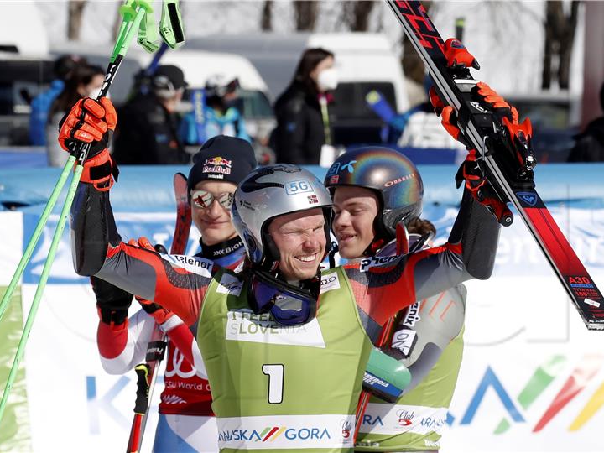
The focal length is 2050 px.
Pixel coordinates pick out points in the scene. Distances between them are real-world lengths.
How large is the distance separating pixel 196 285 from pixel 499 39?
155 feet

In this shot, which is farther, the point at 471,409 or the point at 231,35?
the point at 231,35

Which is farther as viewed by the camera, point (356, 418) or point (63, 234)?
point (63, 234)

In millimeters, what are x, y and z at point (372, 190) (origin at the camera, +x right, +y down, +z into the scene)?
(290, -146, 8375)

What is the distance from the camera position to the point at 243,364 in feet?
21.4

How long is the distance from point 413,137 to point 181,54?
11.6m

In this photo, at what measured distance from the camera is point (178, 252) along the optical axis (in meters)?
8.96

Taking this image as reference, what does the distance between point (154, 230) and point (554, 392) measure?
8.12ft

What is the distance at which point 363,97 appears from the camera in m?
34.1

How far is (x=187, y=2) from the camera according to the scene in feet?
171

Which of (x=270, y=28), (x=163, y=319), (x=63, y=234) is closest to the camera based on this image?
(x=163, y=319)

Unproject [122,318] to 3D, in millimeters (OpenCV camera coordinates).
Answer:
(-710, 364, 8125)

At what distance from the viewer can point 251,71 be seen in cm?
3225

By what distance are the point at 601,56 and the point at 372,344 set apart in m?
15.3

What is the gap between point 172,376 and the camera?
862 cm

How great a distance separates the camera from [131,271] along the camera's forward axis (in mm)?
6551

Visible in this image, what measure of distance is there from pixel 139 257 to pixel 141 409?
2.26 m

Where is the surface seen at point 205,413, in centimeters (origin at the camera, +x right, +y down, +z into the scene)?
(-40, 78, 852)

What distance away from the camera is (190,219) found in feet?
29.6

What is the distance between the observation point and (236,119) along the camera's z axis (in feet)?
63.3

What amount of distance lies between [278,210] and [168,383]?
227 cm

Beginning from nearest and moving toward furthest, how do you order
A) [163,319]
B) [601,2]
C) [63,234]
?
[163,319], [63,234], [601,2]

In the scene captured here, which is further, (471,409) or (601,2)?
(601,2)
